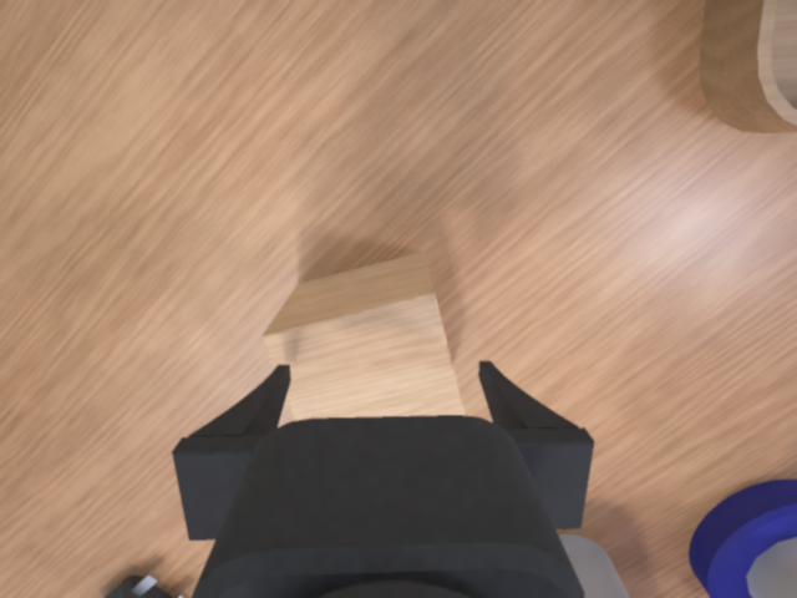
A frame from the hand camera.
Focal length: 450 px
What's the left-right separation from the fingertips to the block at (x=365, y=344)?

left 7mm

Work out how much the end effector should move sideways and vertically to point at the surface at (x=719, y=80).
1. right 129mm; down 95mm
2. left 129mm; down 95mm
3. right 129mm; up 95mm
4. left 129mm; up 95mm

3.

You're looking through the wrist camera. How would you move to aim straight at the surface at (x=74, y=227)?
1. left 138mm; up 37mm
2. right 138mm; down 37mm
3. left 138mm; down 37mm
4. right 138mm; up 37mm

1.

